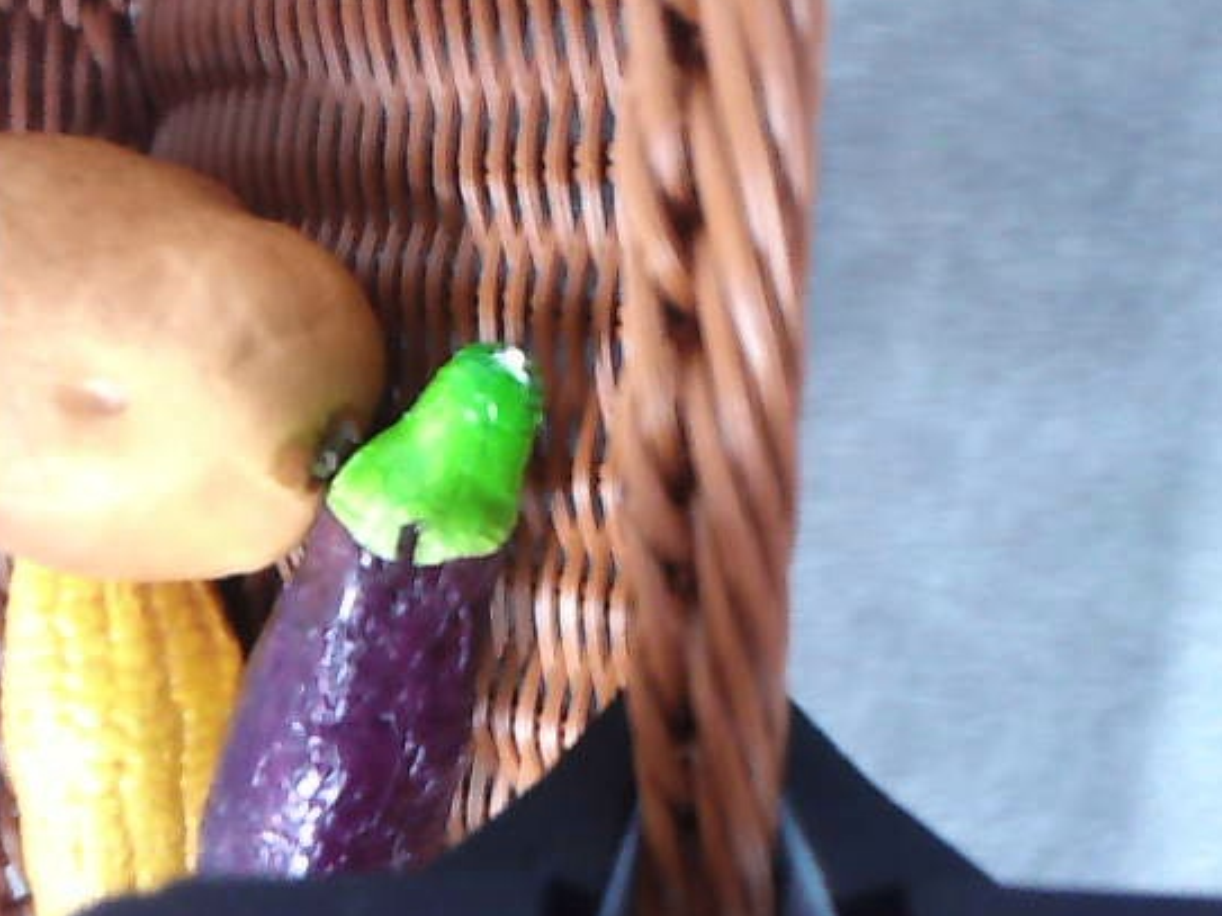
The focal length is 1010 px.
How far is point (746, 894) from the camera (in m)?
0.091
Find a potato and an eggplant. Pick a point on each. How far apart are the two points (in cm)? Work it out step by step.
Potato: pixel (178, 347), depth ≈ 14.2 cm
Eggplant: pixel (338, 775), depth ≈ 14.7 cm
Gap across the image ≈ 6.4 cm
Depth gap = 14.7 - 14.2 = 0.5 cm
Total distance = sqrt(gap across the image^2 + depth gap^2) = sqrt(6.4^2 + 0.5^2) = 6.4 cm
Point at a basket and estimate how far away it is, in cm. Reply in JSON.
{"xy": [552, 154], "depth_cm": 15.8}
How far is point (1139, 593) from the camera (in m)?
0.174
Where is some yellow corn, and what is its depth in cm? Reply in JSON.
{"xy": [122, 671], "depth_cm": 17.0}
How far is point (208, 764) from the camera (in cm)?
17.4
